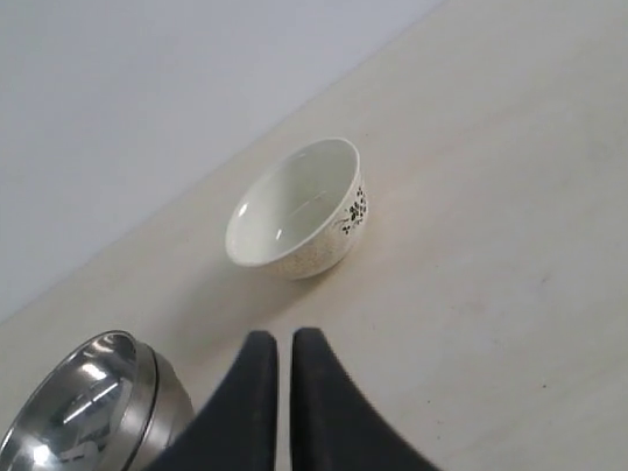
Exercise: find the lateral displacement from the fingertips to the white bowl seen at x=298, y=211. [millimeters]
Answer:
right: 16 millimeters
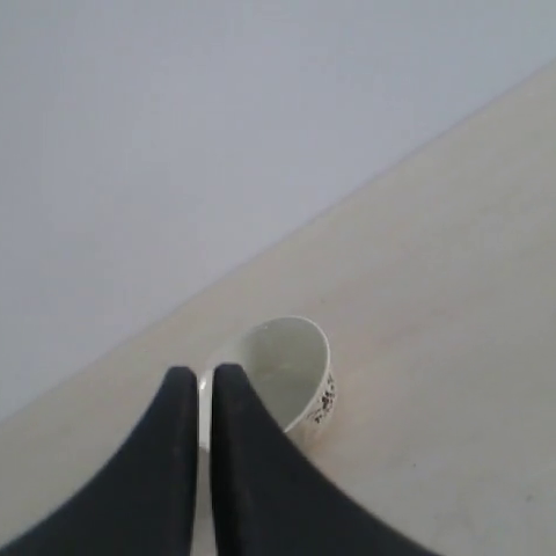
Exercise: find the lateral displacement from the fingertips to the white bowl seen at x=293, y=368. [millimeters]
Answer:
right: 79 millimeters
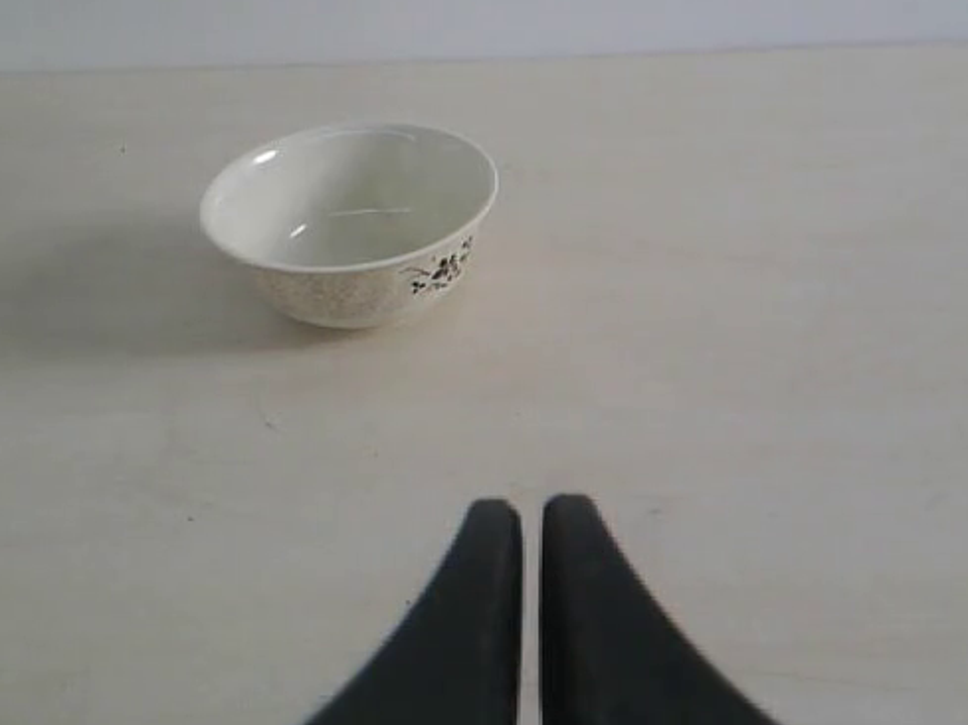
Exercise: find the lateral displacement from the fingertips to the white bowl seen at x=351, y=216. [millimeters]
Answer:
left: 85 millimeters
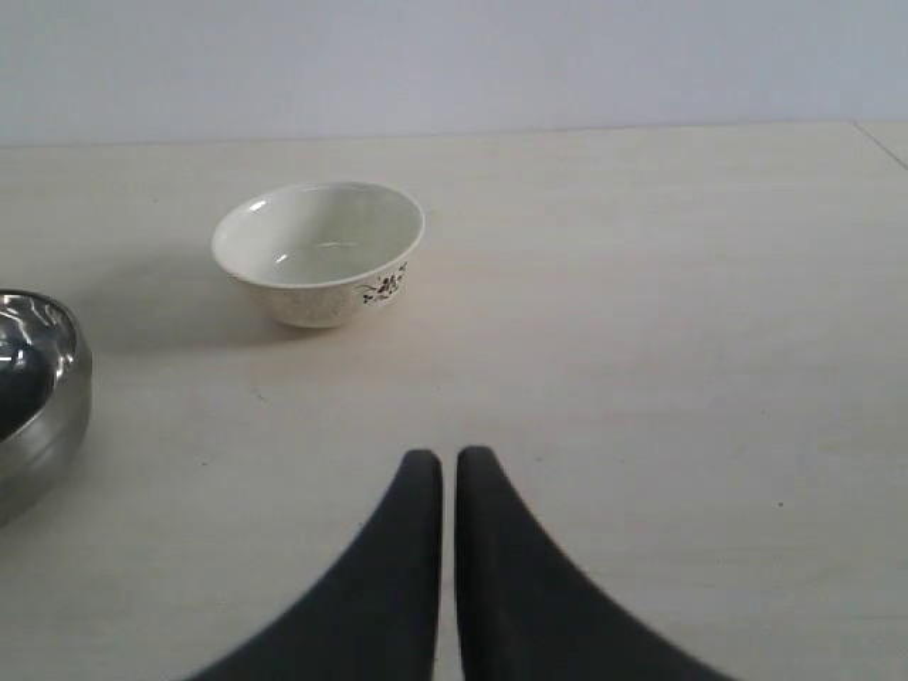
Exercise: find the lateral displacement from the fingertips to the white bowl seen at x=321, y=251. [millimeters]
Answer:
left: 84 millimeters
